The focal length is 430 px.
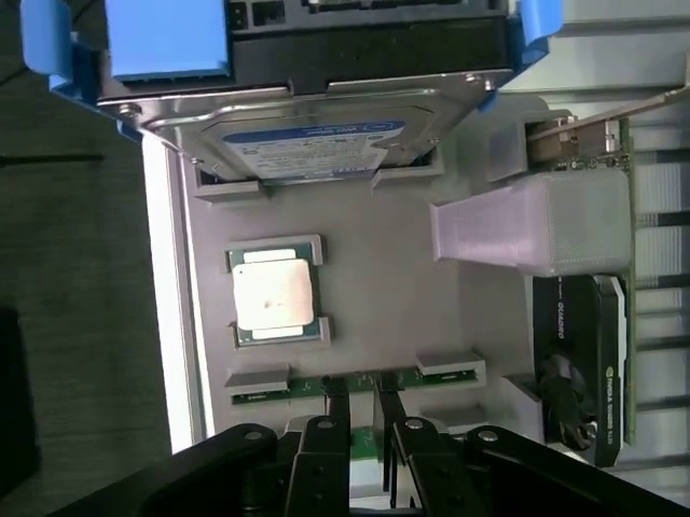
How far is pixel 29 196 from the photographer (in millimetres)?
1065

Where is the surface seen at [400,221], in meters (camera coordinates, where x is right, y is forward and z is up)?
(0.033, 0.250, 0.025)

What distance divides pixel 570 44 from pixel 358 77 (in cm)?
22.7

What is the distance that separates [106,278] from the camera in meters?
1.079

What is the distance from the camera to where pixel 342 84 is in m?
0.101

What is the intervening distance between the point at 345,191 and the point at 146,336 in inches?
39.77

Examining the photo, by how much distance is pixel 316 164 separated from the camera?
0.622ft

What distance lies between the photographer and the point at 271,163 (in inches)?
7.02

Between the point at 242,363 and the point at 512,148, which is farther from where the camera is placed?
the point at 242,363

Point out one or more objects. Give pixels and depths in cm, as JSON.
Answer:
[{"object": "tray", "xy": [377, 270], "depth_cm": 25.1}, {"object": "cpu", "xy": [275, 296], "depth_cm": 23.7}, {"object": "ram", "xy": [297, 389], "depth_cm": 23.9}]

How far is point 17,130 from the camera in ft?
3.467

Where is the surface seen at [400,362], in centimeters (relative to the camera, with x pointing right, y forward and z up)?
(3.4, 25.4, -5.9)

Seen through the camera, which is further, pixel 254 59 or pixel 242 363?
pixel 242 363

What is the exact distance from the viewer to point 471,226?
182 mm

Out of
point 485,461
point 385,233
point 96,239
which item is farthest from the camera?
point 96,239

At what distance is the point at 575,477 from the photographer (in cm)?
8.4

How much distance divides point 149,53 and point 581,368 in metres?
0.208

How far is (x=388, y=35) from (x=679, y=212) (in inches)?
10.44
